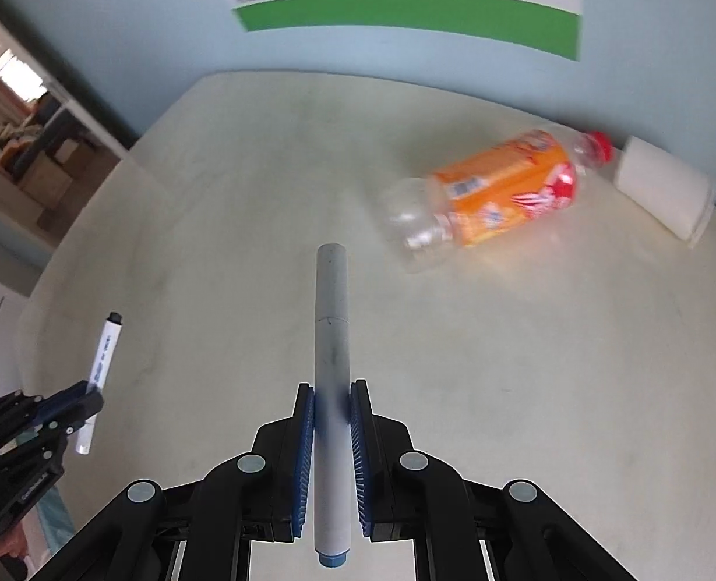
1. Range to the bottle near [495, 195]? A rough figure will do. Spell it out.
Twenty-five centimetres.
2. Range to pixel [241, 139]? A rough figure will do. Spell it out.
Forty-eight centimetres.
3. Range to pixel [572, 276]? A rough figure will do. Spell it out.
Twenty-seven centimetres.
4. Range to pixel [243, 162]? A rough figure will do. Spell it out.
Forty-five centimetres.
